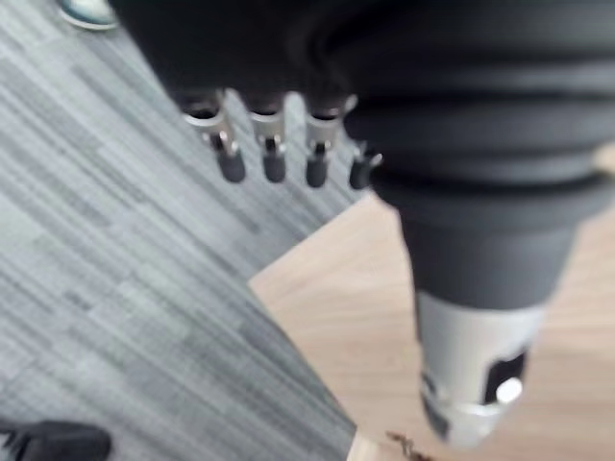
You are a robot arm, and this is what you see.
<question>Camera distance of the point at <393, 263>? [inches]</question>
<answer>I'd estimate 11.8 in.</answer>
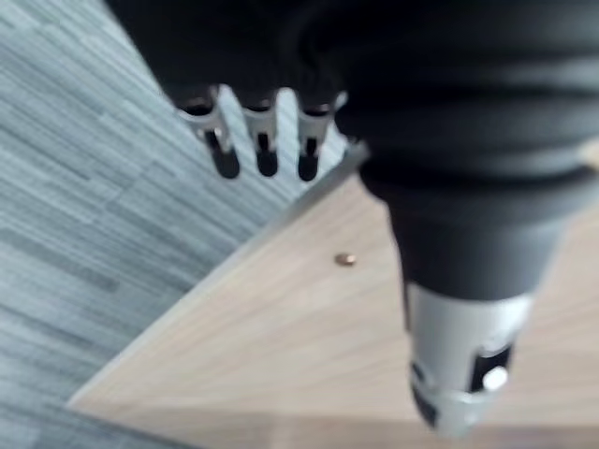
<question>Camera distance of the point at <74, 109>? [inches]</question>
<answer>I'd estimate 29.1 in.</answer>
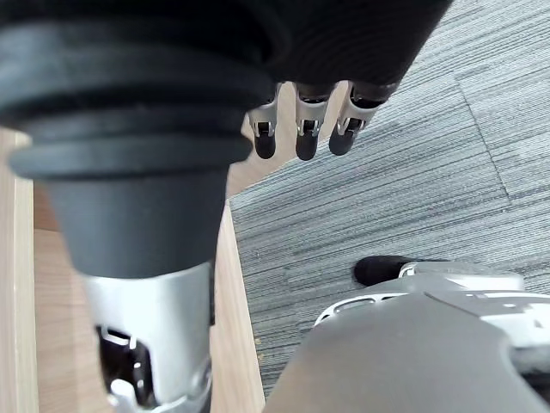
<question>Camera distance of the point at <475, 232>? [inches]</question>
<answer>I'd estimate 19.3 in.</answer>
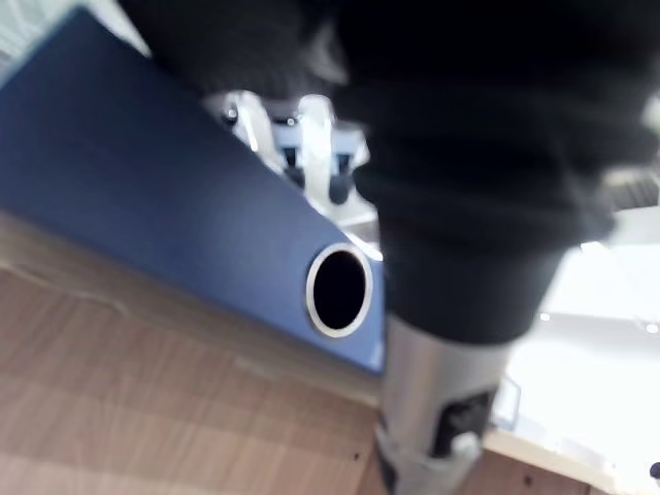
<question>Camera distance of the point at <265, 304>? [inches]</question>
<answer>I'd estimate 3.5 in.</answer>
